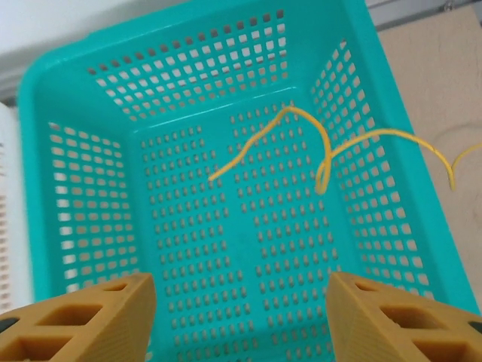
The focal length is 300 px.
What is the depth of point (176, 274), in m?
0.288
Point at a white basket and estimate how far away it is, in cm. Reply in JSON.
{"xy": [16, 279], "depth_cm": 19.8}
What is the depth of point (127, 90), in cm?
26.5
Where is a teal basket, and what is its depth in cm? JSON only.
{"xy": [134, 111], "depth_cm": 29.4}
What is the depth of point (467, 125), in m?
0.278
